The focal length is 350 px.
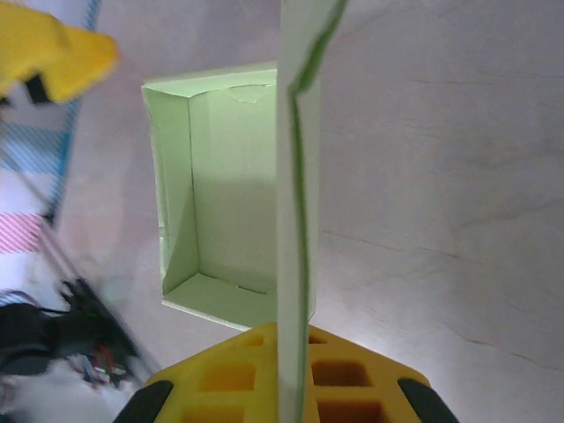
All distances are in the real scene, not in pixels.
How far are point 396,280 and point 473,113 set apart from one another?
12.3 centimetres

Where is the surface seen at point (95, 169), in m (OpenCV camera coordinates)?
(-0.290, -0.069, 0.547)

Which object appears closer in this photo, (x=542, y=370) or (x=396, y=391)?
(x=396, y=391)

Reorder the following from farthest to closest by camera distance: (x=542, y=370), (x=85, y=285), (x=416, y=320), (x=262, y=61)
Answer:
1. (x=85, y=285)
2. (x=262, y=61)
3. (x=416, y=320)
4. (x=542, y=370)

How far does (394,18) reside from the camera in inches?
10.00

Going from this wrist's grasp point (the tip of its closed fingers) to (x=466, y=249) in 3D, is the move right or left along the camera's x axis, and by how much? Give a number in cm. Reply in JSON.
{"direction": "right", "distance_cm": 11.9}

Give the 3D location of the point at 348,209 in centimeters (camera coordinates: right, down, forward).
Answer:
(5.5, -0.3, 27.3)

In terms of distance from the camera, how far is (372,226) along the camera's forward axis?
0.260 m

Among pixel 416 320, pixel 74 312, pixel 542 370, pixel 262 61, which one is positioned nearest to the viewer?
pixel 542 370

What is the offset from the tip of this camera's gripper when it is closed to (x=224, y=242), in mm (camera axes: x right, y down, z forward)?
(-39, -14, 152)

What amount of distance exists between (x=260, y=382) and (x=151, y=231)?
41.2cm

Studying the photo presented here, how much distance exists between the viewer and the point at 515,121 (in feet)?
0.675

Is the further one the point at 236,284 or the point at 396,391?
the point at 236,284

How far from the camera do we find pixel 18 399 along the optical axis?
29.17 inches

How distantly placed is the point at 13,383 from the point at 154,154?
793mm

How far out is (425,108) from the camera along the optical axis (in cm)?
23.9

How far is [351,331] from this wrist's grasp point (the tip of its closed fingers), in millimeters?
193

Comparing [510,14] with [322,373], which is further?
[510,14]

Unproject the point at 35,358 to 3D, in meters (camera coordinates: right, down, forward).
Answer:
(-0.298, 0.179, 0.422)

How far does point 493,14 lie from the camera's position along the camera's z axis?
21.5 cm

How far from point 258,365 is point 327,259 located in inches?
8.58

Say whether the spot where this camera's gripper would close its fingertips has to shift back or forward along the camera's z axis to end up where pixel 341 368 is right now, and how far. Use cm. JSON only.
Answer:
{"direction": "back", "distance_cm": 2.1}

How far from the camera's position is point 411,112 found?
9.61 inches

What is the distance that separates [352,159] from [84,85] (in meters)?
0.211

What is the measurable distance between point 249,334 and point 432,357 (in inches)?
7.79

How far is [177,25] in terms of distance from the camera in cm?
42.2

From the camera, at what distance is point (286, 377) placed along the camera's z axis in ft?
0.205
